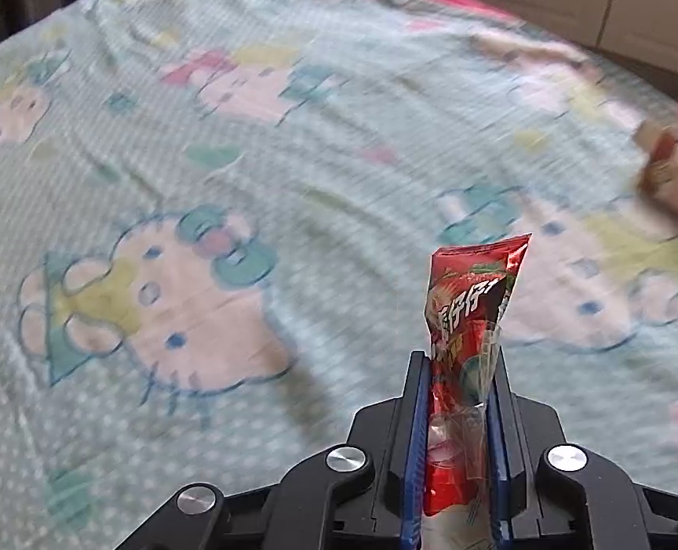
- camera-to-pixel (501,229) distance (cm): 19.8
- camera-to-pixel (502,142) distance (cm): 22.9
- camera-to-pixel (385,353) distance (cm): 16.6
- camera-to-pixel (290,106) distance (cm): 25.6
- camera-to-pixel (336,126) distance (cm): 24.3
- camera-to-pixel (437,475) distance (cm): 9.4
